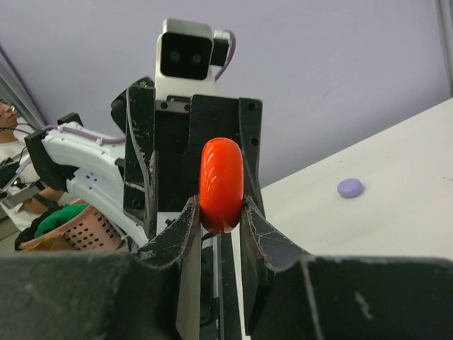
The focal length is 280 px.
Looking at the lilac disc near (350, 188), how wide is it?
[A] 8.8 cm
[B] 4.7 cm
[C] 16.4 cm
B
gripper aperture needed for the red disc near (222, 166)?
1.9 cm
Now find how far the lilac disc near (350, 188) is from the red disc near (222, 166).
[A] 51.0 cm
[B] 205.7 cm
[C] 102.5 cm
[D] 413.0 cm
A
